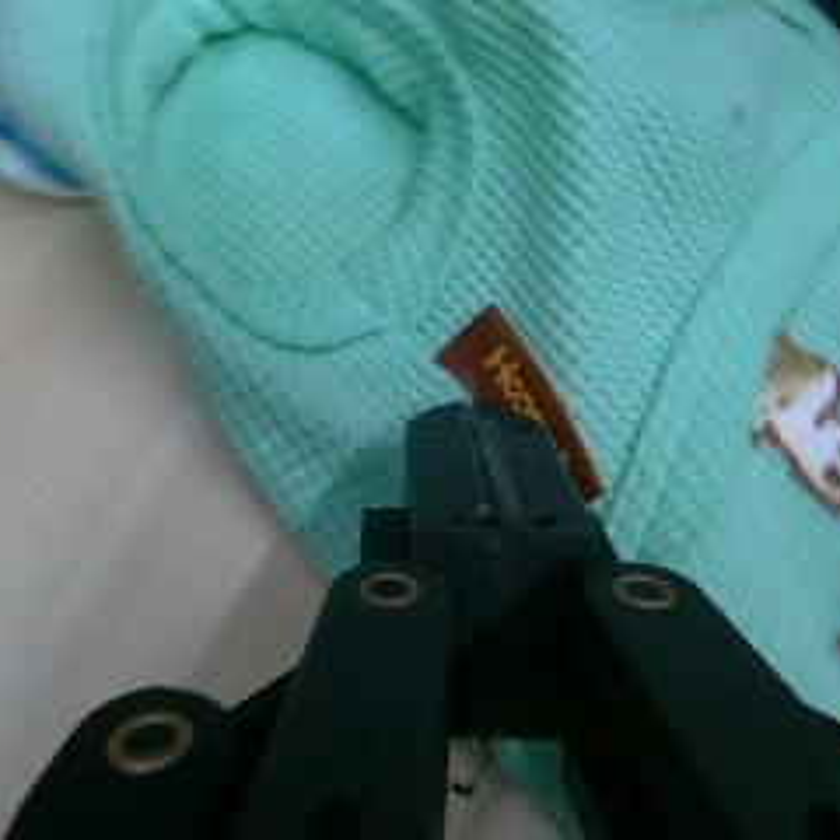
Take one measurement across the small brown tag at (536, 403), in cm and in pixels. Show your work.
Real size: about 2.2 cm
Endpoints: (463, 330), (587, 454)
Size in the image = sqrt((587 - 463)^2 + (454 - 330)^2) = 175 px
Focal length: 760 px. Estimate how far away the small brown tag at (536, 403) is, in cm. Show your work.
Depth = focal length * real size / size in the image = 760 * 2.2 / 175 = 9.6 cm
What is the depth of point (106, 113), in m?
0.104
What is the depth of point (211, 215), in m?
0.105
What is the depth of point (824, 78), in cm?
13.0
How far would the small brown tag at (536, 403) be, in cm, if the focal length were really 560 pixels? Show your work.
Depth = focal length * real size / size in the image = 560 * 2.2 / 175 = 7.0 cm
